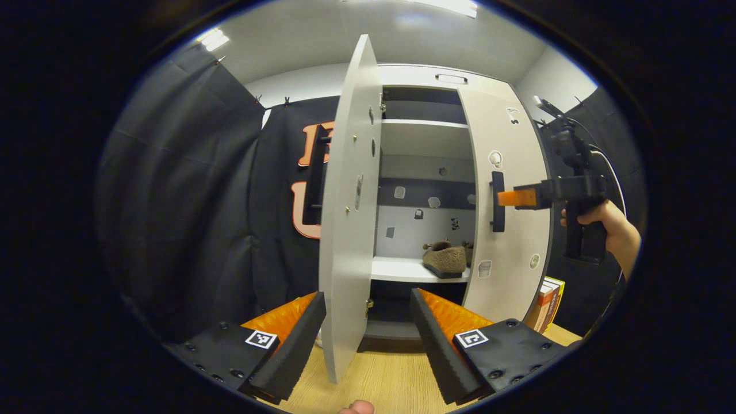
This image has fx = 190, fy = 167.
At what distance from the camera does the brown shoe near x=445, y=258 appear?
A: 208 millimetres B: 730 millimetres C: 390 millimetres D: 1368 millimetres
C
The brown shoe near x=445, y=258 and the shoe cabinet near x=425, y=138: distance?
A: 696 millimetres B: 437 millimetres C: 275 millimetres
B
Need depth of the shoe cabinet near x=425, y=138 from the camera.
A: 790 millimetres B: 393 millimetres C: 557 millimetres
C
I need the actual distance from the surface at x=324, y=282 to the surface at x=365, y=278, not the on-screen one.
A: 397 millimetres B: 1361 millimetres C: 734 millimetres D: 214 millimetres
D
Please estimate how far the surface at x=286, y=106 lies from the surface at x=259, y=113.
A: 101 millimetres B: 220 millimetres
B
